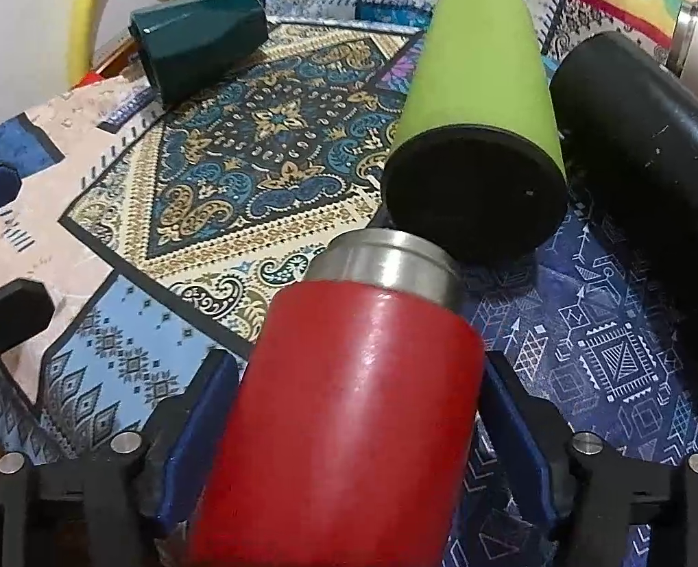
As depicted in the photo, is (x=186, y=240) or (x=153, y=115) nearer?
(x=186, y=240)

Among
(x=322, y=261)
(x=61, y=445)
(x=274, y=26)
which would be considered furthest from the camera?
(x=274, y=26)

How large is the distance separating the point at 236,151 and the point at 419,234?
0.122m

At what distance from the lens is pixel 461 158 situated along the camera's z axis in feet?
0.388

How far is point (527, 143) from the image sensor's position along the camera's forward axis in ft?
0.360

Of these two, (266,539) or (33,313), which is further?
(33,313)

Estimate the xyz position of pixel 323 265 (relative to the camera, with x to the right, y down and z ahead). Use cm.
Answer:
(-0.7, -0.5, 11.1)

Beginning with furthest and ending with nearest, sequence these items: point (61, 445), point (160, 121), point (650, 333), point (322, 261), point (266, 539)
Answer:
1. point (160, 121)
2. point (61, 445)
3. point (650, 333)
4. point (322, 261)
5. point (266, 539)

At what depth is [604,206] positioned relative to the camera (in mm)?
165

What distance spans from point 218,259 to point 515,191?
0.126 metres

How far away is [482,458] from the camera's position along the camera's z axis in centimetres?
12.3

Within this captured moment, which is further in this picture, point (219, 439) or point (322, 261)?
point (322, 261)

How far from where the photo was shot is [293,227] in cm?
18.5

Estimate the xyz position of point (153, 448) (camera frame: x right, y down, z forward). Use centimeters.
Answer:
(-3.8, 3.3, 7.3)

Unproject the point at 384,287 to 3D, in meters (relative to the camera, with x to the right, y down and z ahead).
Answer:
(0.008, 0.001, 0.097)

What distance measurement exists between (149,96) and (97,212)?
11.9 centimetres

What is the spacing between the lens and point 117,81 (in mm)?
487

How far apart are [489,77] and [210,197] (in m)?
0.143

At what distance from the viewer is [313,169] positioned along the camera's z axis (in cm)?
20.2

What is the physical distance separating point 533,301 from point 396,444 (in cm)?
9.5

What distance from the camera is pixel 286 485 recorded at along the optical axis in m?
0.075

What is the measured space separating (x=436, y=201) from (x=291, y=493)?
0.329ft

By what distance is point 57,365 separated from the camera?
0.162 metres
